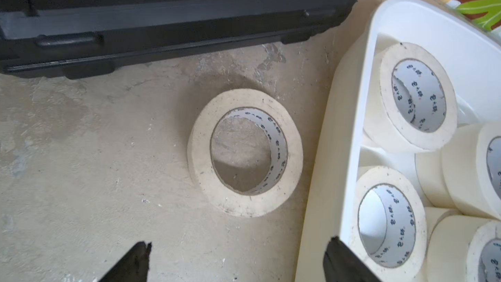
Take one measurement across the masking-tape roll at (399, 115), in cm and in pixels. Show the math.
Real span ≈ 12.0 cm
Edge pixels: (407, 152), (419, 46)
Span in the image = √((419 - 407)² + (152 - 46)²) = 107 px
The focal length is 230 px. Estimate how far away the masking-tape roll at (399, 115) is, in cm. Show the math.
Distance from the camera = focal length · real span / span in the image = 230 · 12.0 / 107 = 25.8 cm
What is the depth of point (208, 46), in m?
0.24
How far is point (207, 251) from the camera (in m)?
0.23
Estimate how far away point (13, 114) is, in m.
0.20
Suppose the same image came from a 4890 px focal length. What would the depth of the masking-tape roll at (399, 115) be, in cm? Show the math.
Distance from the camera = focal length · real span / span in the image = 4890 · 12.0 / 107 = 548.4 cm
